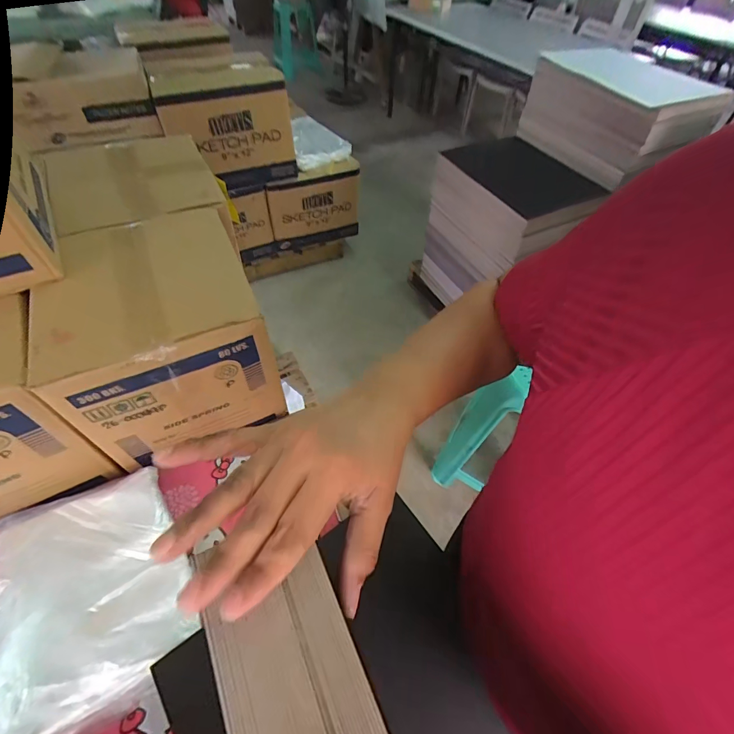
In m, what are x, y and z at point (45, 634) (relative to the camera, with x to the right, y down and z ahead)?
(-0.402, 0.334, 0.472)

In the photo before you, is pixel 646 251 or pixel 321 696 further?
pixel 646 251

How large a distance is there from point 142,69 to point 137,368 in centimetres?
136.0

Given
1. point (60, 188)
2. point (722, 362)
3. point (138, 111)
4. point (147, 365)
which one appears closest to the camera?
point (722, 362)

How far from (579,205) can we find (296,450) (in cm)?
139.6

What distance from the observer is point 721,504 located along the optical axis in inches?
5.94

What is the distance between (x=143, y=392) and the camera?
1.674ft

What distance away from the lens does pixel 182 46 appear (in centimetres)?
177.1

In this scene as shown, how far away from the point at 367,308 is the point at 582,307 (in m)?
1.79

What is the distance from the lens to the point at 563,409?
0.21 meters

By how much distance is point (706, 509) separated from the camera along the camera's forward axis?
0.507 feet

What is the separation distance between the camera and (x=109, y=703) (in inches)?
17.75

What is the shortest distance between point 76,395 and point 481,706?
2.178 ft

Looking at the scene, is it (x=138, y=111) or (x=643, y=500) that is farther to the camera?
(x=138, y=111)

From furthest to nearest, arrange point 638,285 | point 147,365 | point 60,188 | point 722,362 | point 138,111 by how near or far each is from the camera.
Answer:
point 138,111, point 60,188, point 147,365, point 638,285, point 722,362

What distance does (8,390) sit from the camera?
0.44m

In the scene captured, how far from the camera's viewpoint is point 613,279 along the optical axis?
0.20 meters

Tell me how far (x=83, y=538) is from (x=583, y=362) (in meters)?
0.68

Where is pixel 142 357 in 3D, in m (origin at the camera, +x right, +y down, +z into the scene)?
(-0.282, -0.012, 0.476)

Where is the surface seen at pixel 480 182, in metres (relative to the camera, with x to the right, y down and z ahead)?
(0.414, -0.671, 1.378)

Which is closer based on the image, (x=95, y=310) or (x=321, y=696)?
(x=321, y=696)

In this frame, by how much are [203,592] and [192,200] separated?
0.67 meters

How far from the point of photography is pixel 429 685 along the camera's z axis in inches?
20.18
